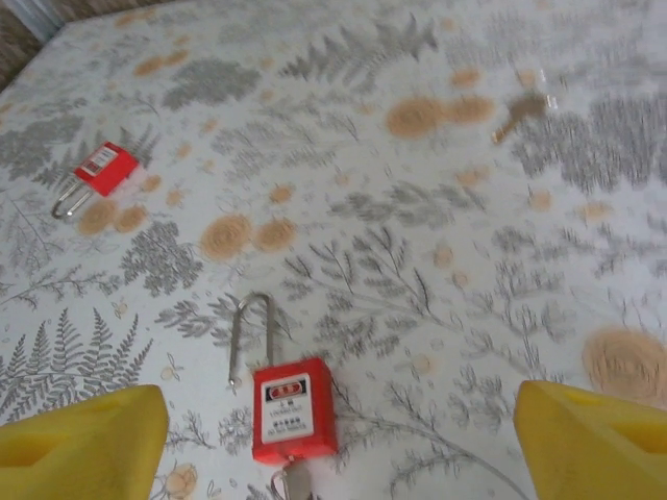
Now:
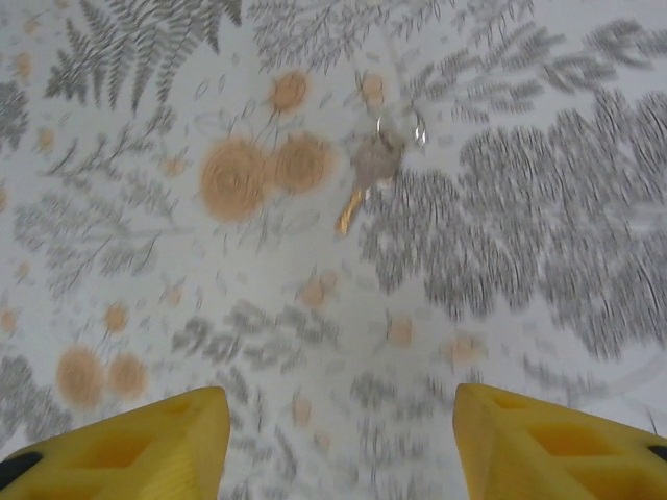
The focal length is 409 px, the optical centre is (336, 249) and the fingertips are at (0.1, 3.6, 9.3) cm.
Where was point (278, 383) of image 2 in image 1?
[424, 236]
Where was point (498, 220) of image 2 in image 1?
[619, 135]
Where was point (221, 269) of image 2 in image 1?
[389, 163]
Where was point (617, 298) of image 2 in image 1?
out of view
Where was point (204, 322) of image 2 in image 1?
[363, 195]
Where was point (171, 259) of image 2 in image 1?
[347, 158]
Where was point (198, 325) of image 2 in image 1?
[357, 197]
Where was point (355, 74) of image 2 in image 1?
[514, 69]
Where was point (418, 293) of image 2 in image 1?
[556, 177]
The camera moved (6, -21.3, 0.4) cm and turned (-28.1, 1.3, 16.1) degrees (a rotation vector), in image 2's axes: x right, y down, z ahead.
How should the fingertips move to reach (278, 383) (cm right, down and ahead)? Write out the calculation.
Match in image 1: (424, 236)
Lens distortion: small
Without the rotation = (424, 236) rotated by (28.1, -1.3, -16.1) degrees = (388, -12)
Shift in y = -12 - 383 = -395 px
Pixels from centre = -12 - 249 = -261 px
Depth = (focal length * move down - pixels from centre * move ahead) / shift = (409 * (-21.3) - (-261) * 0.4) / (-395) = (-8711.7 - (-104.4)) / (-395) = -8607.3 / (-395) = 21.8 cm
Right of the camera = (x - centre x) * depth / focal length = (278 - 336) * 21.8 / 409 = -3.1 cm
Down from the camera = (y - centre y) * depth / focal length = (383 - 249) * 21.8 / 409 = 7.1 cm
Offset = (right, down, depth) - fingertips = (-3.1, 7.1, 21.8) - (0.1, 3.6, 9.3) = (-3.2, 3.5, 12.5) cm
Between the fingers? no
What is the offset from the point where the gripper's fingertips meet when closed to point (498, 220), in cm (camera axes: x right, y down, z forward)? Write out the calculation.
Match in image 1: (619, 135)
Lens distortion: small
Without the rotation = (619, 135) rotated by (28.1, -1.3, -16.1) degrees = (622, -253)
Shift in y = -253 - 220 = -473 px
Pixels from centre = -253 - 249 = -502 px
Depth = (focal length * move down - pixels from centre * move ahead) / shift = (409 * (-21.3) - (-502) * 0.4) / (-473) = (-8711.7 - (-200.8)) / (-473) = -8510.9 / (-473) = 18.0 cm
Right of the camera = (x - centre x) * depth / focal length = (498 - 336) * 18.0 / 409 = 7.1 cm
Down from the camera = (y - centre y) * depth / focal length = (220 - 249) * 18.0 / 409 = -1.3 cm
Offset = (right, down, depth) - fingertips = (7.1, -1.3, 18.0) - (0.1, 3.6, 9.3) = (7.0, -4.9, 8.7) cm
Between the fingers? no
